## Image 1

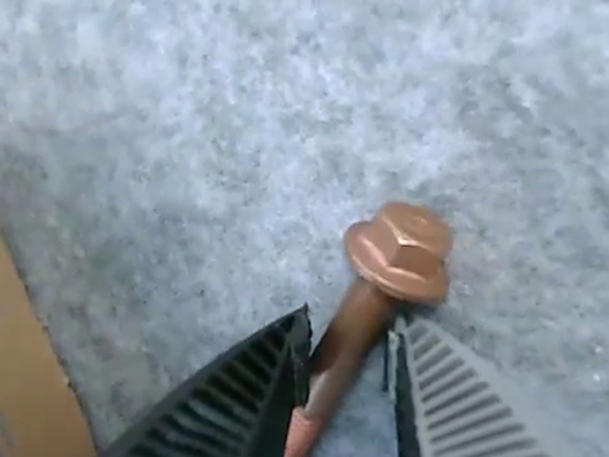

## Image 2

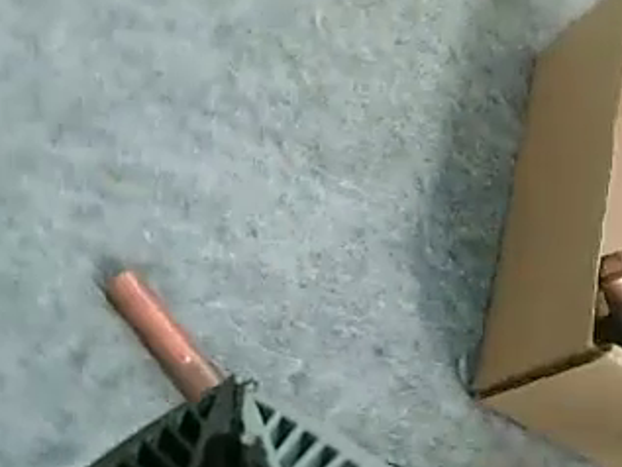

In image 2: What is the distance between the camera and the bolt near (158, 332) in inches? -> 8.5
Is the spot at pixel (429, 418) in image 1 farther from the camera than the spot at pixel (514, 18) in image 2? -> No.
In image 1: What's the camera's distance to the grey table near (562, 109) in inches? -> 4.0
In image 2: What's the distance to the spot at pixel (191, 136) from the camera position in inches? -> 9.7
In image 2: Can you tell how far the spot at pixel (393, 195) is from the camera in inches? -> 11.0
